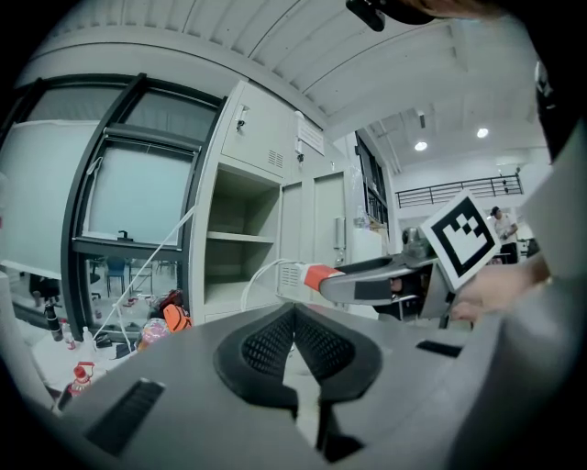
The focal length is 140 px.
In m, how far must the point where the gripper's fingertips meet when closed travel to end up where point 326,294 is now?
0.055

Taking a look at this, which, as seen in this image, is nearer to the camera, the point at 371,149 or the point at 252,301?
the point at 252,301

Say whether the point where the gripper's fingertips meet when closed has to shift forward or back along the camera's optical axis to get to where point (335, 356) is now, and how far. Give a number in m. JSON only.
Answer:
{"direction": "back", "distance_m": 0.047}

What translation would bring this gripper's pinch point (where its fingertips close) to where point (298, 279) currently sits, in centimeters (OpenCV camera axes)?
(0.9, 9.5, 34.0)

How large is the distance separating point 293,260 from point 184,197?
0.945 m

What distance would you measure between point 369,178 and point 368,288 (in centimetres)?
468.7

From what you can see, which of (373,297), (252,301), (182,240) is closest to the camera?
(373,297)

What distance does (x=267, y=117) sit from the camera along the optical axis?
1.619 ft

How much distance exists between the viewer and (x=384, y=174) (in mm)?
5243

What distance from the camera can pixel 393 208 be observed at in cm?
507.4

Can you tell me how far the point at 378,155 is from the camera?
450.4cm

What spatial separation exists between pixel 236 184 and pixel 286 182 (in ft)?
0.700

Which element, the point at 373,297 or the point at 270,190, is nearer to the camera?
the point at 373,297

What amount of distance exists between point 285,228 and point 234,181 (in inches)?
10.90

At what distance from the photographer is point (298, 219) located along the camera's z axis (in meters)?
0.473

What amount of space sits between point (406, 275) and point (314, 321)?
10.1cm

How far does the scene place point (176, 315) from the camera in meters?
0.605

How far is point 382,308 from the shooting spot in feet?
0.503

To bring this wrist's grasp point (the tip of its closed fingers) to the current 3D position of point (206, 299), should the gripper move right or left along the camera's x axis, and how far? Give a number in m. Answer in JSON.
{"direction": "left", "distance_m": 0.273}

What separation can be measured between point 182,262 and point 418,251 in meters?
1.138

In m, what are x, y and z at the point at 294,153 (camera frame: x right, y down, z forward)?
(0.007, -0.379, 0.588)

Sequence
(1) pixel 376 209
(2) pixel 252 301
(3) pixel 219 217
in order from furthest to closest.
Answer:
(1) pixel 376 209 > (3) pixel 219 217 > (2) pixel 252 301

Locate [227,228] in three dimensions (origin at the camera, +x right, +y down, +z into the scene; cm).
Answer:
(-38.2, -4.2, 76.2)

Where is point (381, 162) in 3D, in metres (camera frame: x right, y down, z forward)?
(3.712, -3.070, 4.906)

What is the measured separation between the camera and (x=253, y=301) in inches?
16.81

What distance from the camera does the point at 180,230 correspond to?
806mm

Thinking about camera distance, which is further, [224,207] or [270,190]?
[224,207]
